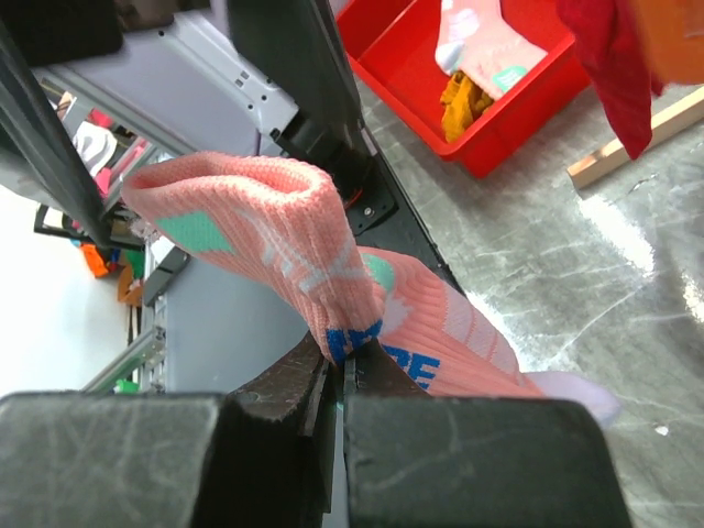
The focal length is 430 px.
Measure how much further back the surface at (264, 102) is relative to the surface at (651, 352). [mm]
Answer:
My estimate is 155 mm.
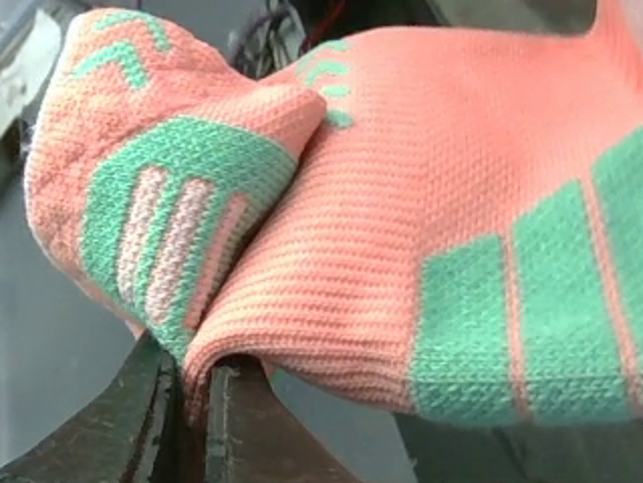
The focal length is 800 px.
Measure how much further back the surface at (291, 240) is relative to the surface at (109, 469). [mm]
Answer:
My estimate is 50 mm.
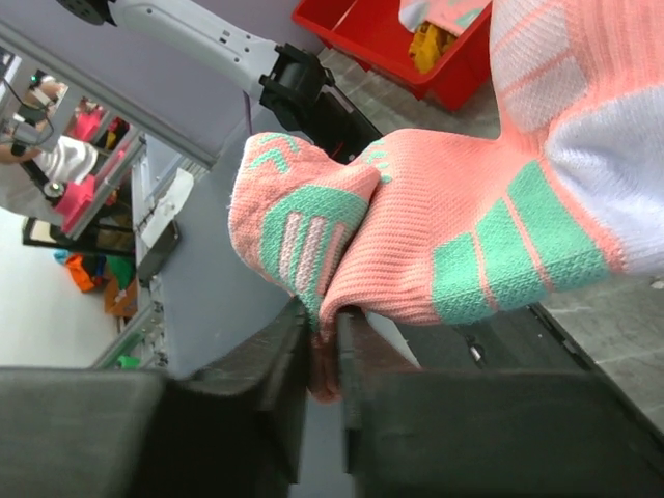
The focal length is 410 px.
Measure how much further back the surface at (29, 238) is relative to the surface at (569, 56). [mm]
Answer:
My estimate is 1423 mm.
